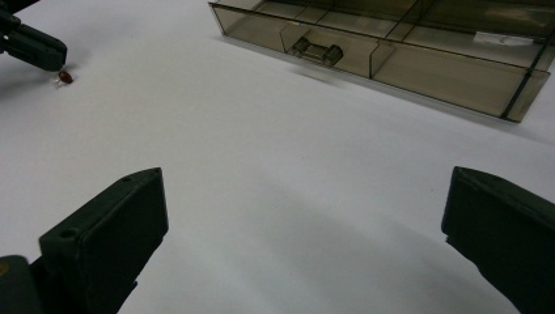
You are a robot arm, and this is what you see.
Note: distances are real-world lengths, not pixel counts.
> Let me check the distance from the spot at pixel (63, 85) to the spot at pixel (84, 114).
7.2 centimeters
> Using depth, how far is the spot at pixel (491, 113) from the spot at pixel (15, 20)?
38.6 centimeters
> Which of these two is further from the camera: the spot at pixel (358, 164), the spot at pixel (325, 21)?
The spot at pixel (325, 21)
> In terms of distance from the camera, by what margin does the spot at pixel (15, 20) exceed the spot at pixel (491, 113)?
12.2 centimeters
